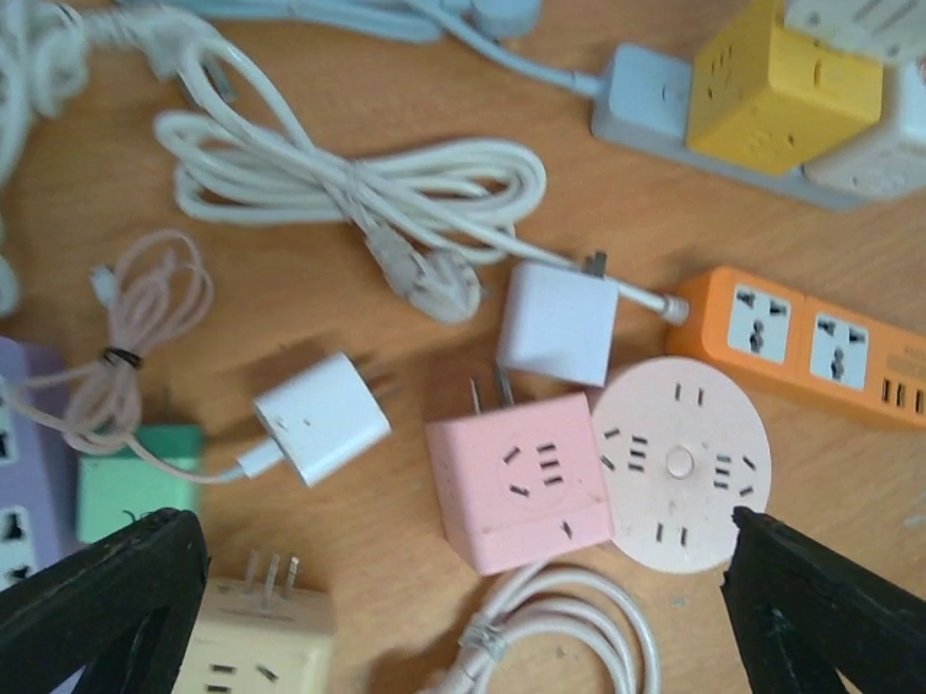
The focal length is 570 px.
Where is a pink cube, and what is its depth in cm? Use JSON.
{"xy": [518, 477], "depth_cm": 21.6}
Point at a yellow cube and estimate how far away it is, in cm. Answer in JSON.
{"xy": [776, 97], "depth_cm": 24.1}
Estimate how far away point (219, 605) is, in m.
0.20
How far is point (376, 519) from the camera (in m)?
0.26
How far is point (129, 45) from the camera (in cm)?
24.0
